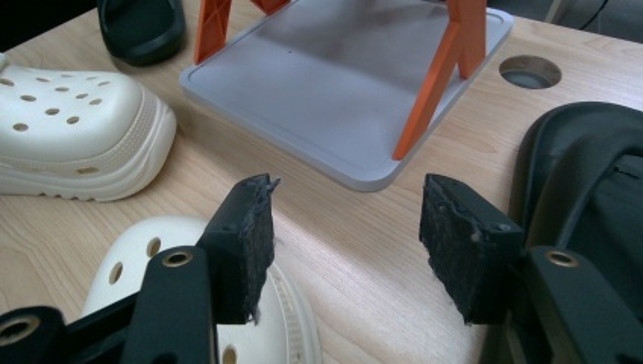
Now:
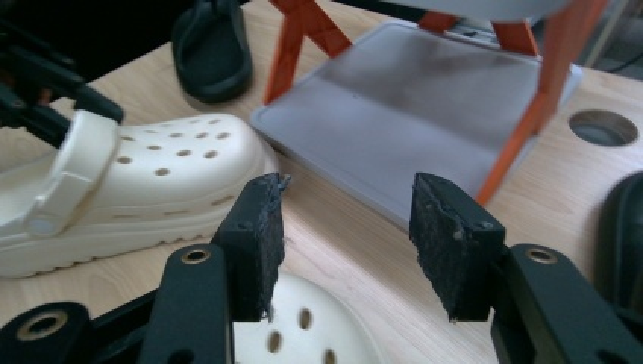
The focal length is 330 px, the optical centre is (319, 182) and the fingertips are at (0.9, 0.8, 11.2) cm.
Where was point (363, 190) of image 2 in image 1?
[293, 142]
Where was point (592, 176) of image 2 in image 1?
[516, 117]
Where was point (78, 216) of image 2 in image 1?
out of view
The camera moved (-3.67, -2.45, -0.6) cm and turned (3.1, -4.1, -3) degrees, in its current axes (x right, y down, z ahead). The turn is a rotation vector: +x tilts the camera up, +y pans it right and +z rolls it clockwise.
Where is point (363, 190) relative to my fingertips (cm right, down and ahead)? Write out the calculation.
Match in image 1: (293, 142)
Lens distortion: small
Corrected for the turn = (293, 142) rotated by (-3.1, 4.1, 3) degrees = (318, 159)
Shift in x = 318 − 363 = -45 px
Pixels from centre = 318 − 319 = -1 px
Depth = (focal length × move right − pixels from centre × move ahead) ÷ shift = (330 × (-3.67) − (-1) × (-0.6)) ÷ (-45) = (-1211.1 − 0.6) ÷ (-45) = -1211.7 ÷ (-45) = 26.9 cm
Right of the camera = (x − centre x) × depth ÷ focal length = (363 − 319) × 26.9 ÷ 330 = 3.6 cm
Down from the camera = (y − centre y) × depth ÷ focal length = (190 − 182) × 26.9 ÷ 330 = 0.7 cm
Offset = (right, down, depth) − fingertips = (3.6, 0.7, 26.9) − (0.9, 0.8, 11.2) = (2.7, -0.1, 15.7) cm
Would closing now pinch that exact spot? no
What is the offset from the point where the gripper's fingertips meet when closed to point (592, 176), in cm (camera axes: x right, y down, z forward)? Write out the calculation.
Match in image 1: (516, 117)
Lens distortion: small
Corrected for the turn = (516, 117) rotated by (-3.1, 4.1, 3) degrees = (550, 144)
Shift in x = 550 − 592 = -42 px
Pixels from centre = 550 − 319 = 231 px
Depth = (focal length × move right − pixels from centre × move ahead) ÷ shift = (330 × (-3.67) − 231 × (-0.6)) ÷ (-42) = (-1211.1 − (-138.6)) ÷ (-42) = -1072.5 ÷ (-42) = 25.5 cm
Right of the camera ≈ 21.3 cm
Down from the camera ≈ -0.5 cm
Offset = (right, down, depth) − fingertips = (21.3, -0.5, 25.5) − (0.9, 0.8, 11.2) = (20.4, -1.3, 14.3) cm
Would closing now pinch that exact spot? no
